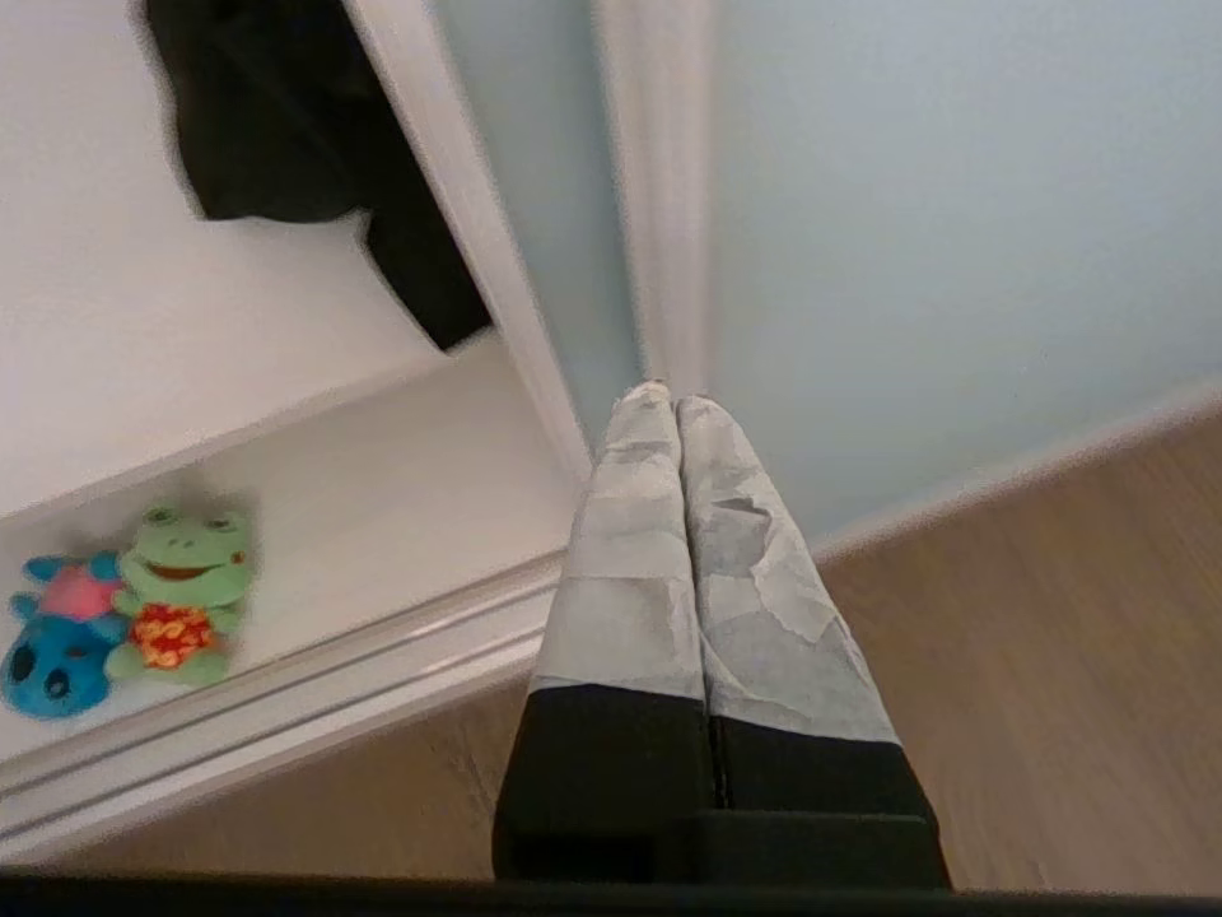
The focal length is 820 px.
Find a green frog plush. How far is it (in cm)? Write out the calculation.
Position in the image: (186, 571)
Endpoints: (171, 678), (190, 518)
Apparent span = √((190 - 171)² + (678 - 518)²) = 161 px
Physical span ≈ 17.2 cm
Distance = focal length · physical span / apparent span = 820 · 17.2 / 161 = 87.6 cm
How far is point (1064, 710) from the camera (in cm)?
91.4
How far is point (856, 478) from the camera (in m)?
0.741
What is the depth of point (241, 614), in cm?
92.0
